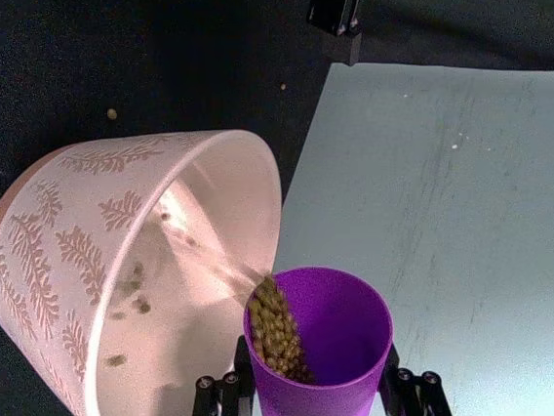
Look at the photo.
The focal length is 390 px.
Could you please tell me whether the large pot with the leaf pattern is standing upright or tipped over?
The large leaf-patterned pot is tipped over, with its opening facing to the side.

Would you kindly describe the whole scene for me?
A gripper is holding a purple cup and pouring small, round, greenish-brown pieces out of it into a large pale pink container with a leaf pattern. A grey panel lies to the right, and the surface behind is dark with a couple of stray pieces on it.

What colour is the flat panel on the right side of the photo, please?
The flat panel on the right is a bluish grey.

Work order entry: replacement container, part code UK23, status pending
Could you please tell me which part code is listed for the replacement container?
The part code listed for the replacement container is UK23.

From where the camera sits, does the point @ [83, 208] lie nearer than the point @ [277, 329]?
yes

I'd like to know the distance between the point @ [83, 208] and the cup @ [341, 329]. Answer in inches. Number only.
4.3

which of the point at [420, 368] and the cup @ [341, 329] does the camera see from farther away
point at [420, 368]

